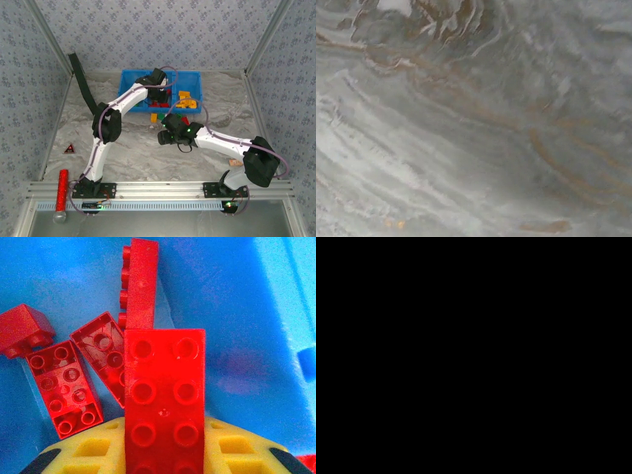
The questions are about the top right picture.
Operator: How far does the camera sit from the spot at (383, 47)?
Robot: Estimated at 19.0 centimeters.
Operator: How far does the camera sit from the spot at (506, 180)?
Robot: Estimated at 17.4 centimeters.
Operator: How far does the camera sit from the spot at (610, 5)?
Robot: Estimated at 17.8 centimeters.
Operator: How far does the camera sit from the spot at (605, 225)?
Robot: Estimated at 16.7 centimeters.
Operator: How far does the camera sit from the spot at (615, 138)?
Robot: Estimated at 17.1 centimeters.
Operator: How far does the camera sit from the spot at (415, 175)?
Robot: Estimated at 18.0 centimeters.
